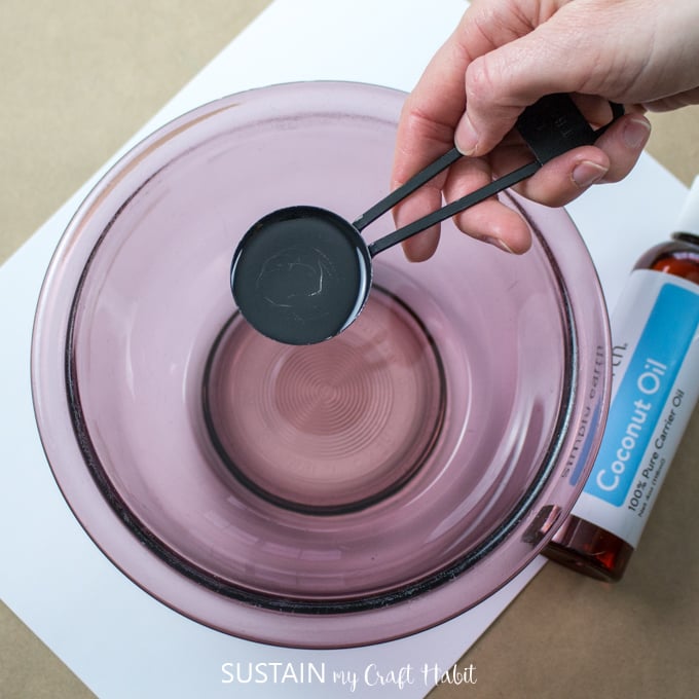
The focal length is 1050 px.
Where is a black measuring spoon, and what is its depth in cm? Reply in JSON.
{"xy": [332, 251], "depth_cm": 31.5}
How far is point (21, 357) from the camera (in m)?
0.35
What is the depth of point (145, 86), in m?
0.37
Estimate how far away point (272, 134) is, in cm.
32.4
